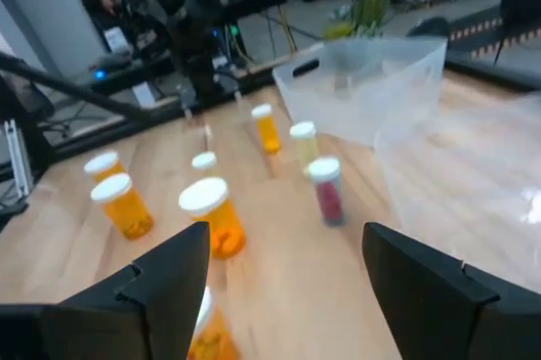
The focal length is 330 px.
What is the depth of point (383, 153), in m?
0.376
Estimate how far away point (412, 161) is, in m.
0.349
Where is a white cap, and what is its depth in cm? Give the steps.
Location: (203, 196)
Endpoints: (183, 209), (225, 182)
Size in pixels = √((225 − 183)² + (209 − 182)²) = 50 px
Physical size ≈ 4.4 cm
Depth = focal length × physical size ÷ size in pixels = 330 × 4.4 ÷ 50 = 29.0 cm
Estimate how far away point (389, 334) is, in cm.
21.2
